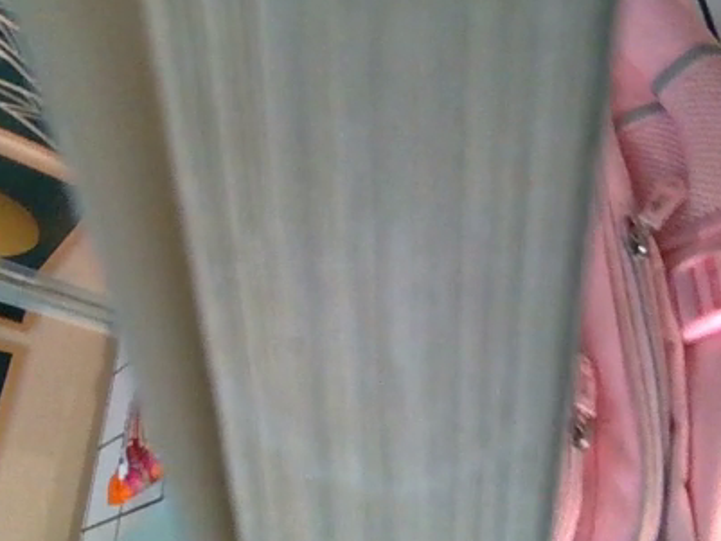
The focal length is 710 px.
Estimate, in the real 3D scene, the distance from the spot at pixel (4, 270) to the spot at pixel (653, 257). Round it. I get 90 centimetres.
Could you estimate how far the spot at pixel (653, 257) is from the camera? Round it. Roughly 30 centimetres.
Compare the spot at pixel (596, 491) with the spot at pixel (712, 74): which one is closer to the camera? The spot at pixel (596, 491) is closer.
